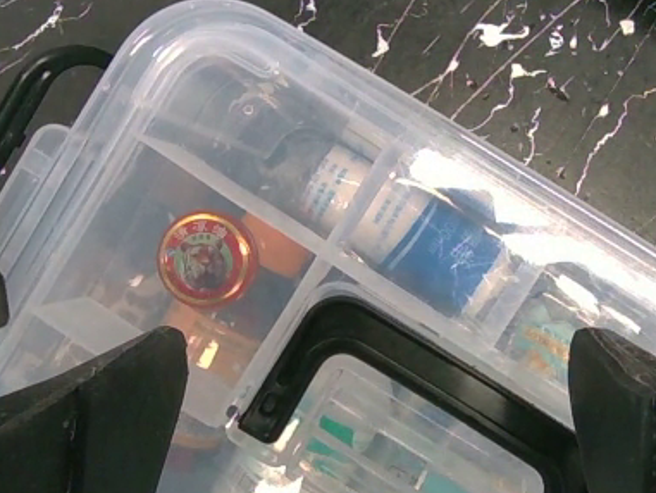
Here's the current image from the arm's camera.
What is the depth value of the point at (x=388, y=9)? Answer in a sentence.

The distance between the lens and the point at (x=388, y=9) is 28.3 centimetres.

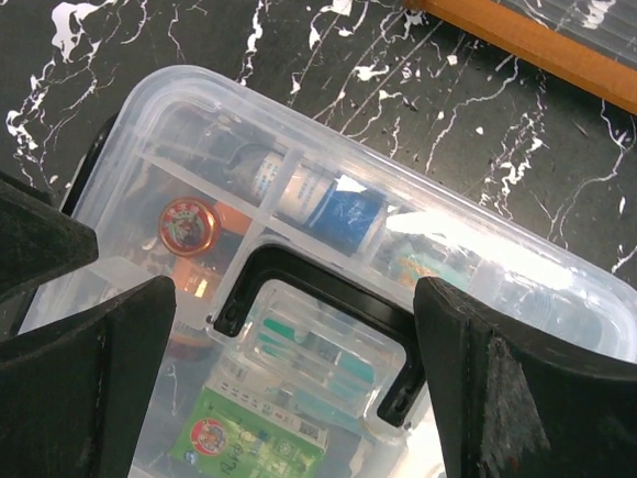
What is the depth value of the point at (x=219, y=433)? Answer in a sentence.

The distance between the lens and the point at (x=219, y=433) is 17.0 centimetres.

